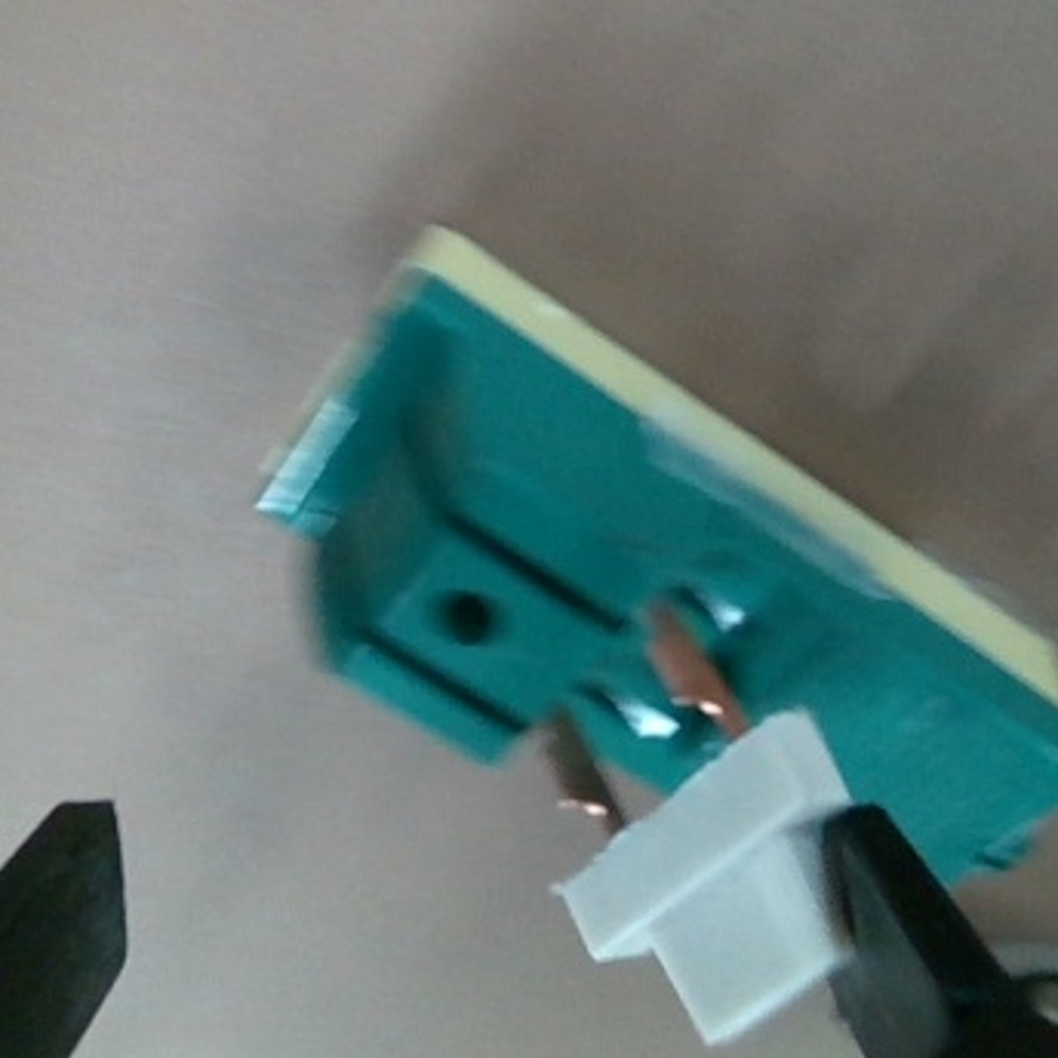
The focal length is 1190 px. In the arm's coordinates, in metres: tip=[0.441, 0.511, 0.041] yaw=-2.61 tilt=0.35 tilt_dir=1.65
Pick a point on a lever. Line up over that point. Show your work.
Lever: pixel (727, 896)
Spot straight below the gripper: (523, 635)
Gap right in the image ≈ 0.035 m
Gap up in the image ≈ 0.008 m, after correcting for the viewing angle (in raw pixels, the point is below the landing spot)
Image right, in the arm's axes = (cos(yaw), sin(yaw)) = (cos(-2.61), sin(-2.61)) = (-0.862, -0.507)
Image up, in the arm's axes = (-sin(yaw), cos(yaw)) = (0.507, -0.862)
Move = gap right · image right + gap up · image up = 0.035 · (-0.862, -0.507) + 0.008 · (0.507, -0.862) = (-0.026, -0.025) m
New position = tip + move = (0.441, 0.511) + (-0.026, -0.025) = (0.415, 0.486) m
Length of the move = √((-0.026)² + (-0.025)²) = 0.036 m
Lined up already (within 0.02 m)? 0.036 ≥ 0.02, so no
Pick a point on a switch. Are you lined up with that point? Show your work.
Switch: pixel (607, 561)
Spot straight below the gripper: (523, 635)
Gap right in the image ≈ 0.018 m
Gap up in the image ≈ 0.044 m
Image right, in the arm's axes = (cos(yaw), sin(yaw)) = (cos(-2.61), sin(-2.61)) = (-0.862, -0.507)
Image up, in the arm's axes = (-sin(yaw), cos(yaw)) = (0.507, -0.862)
Move = gap right · image right + gap up · image up = 0.018 · (-0.862, -0.507) + 0.044 · (0.507, -0.862) = (0.007, -0.047) m
New position = tip + move = (0.441, 0.511) + (0.007, -0.047) = (0.448, 0.464) m
Length of the move = √(0.007² + (-0.047)²) = 0.048 m
Lined up (within 0.02 m)? 0.048 ≥ 0.02, so no
